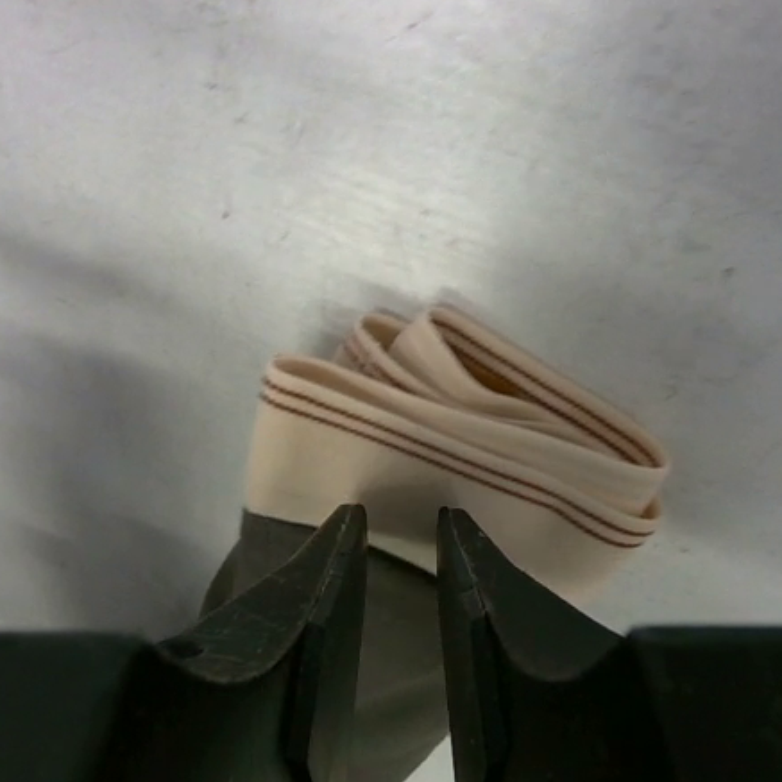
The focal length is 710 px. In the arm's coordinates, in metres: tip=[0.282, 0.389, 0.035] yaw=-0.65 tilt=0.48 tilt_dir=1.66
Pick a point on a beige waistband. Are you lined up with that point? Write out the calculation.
Beige waistband: at (428, 416)
Going straight down, the gripper lands at: (394, 500)
Gap right in the image ≈ 0.005 m
Gap up in the image ≈ 0.020 m
Image right, in the arm's axes = (cos(yaw), sin(yaw)) = (cos(-0.65), sin(-0.65)) = (0.796, -0.605)
Image up, in the arm's axes = (-sin(yaw), cos(yaw)) = (0.605, 0.796)
Move = gap right × image right + gap up × image up = 0.005 × (0.796, -0.605) + 0.020 × (0.605, 0.796) = (0.016, 0.013) m
Goal = tip + move = (0.282, 0.389) + (0.016, 0.013) = (0.298, 0.402) m
Distance to move = √(0.016² + 0.013²) = 0.021 m
Lined up (within 0.02 m)? 0.021 ≥ 0.02, so no
